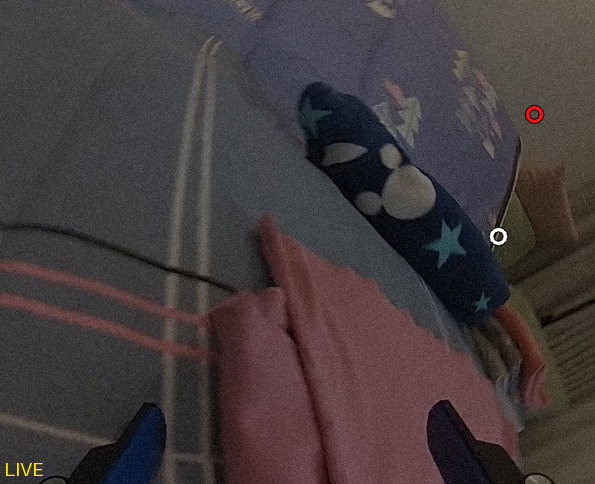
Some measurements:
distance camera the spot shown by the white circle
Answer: Approximately 1.204 m.
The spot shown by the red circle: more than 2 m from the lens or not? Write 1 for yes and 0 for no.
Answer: 0
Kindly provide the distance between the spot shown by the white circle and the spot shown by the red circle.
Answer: Straight line: 0.563 m.
